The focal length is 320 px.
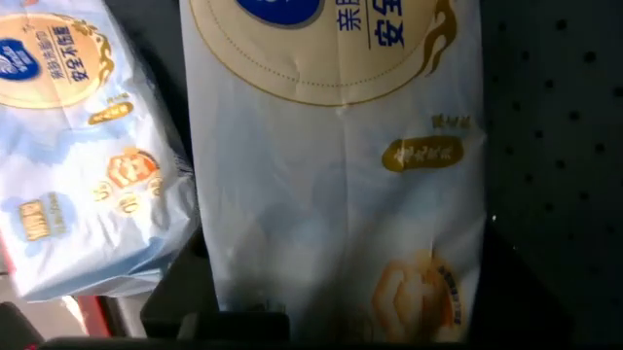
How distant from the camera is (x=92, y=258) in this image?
13.6cm

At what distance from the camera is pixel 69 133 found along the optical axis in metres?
0.155

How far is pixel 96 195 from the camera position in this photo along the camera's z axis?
5.77 inches

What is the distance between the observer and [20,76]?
0.160 meters

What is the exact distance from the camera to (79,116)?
0.160m

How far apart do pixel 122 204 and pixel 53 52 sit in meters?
0.097

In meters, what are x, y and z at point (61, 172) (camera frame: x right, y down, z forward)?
(-0.115, -0.002, 0.147)

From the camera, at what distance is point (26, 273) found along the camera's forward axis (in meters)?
0.132

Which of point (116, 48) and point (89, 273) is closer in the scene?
point (89, 273)

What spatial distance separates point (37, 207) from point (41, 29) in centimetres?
10.2

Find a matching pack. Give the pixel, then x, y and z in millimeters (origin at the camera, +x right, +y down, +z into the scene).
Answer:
[78, 145], at (-112, -16, 154)

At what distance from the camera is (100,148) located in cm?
15.6

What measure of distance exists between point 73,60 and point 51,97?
0.025m

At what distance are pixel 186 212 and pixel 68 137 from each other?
67 mm

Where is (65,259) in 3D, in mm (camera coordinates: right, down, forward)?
(-103, 35, 134)

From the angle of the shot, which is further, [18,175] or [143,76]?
[143,76]

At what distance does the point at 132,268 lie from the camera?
0.141 meters
